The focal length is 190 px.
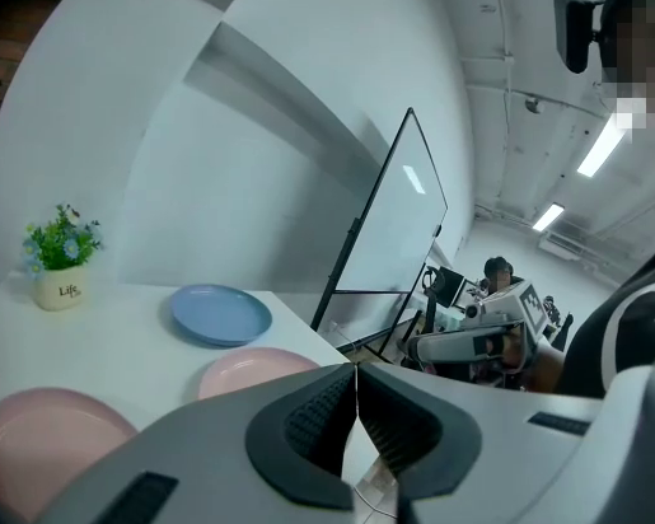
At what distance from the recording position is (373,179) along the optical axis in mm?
1172

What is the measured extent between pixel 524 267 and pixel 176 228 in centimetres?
594.4

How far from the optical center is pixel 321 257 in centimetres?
112.9

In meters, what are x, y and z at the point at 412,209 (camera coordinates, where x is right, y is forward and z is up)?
(0.507, 1.066, 0.324)

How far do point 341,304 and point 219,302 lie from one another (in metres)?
1.082

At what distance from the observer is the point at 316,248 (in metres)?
1.077

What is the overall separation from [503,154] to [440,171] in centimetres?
169.8

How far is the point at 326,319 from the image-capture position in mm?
1417

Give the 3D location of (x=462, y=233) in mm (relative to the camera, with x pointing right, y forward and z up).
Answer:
(2945, 3600, 664)

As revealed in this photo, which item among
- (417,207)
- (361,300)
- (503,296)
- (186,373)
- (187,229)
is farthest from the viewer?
(361,300)

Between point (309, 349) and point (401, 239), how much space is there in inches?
34.64

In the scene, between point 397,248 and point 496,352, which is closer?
point 496,352

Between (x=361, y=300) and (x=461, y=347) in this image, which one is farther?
(x=361, y=300)

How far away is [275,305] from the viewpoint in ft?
2.132

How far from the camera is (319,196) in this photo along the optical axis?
3.130 feet

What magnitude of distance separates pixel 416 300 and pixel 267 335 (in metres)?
2.051

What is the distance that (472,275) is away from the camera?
3932mm

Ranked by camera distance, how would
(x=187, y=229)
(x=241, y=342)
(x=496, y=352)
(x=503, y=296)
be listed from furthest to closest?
(x=187, y=229), (x=241, y=342), (x=503, y=296), (x=496, y=352)

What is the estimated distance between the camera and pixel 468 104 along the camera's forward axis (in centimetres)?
155.4

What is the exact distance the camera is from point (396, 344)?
2.370m

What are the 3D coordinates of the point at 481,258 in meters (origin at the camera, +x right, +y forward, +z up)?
(3.821, 3.907, 0.112)

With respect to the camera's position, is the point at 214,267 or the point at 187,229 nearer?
the point at 187,229

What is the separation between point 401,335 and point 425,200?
2153 mm
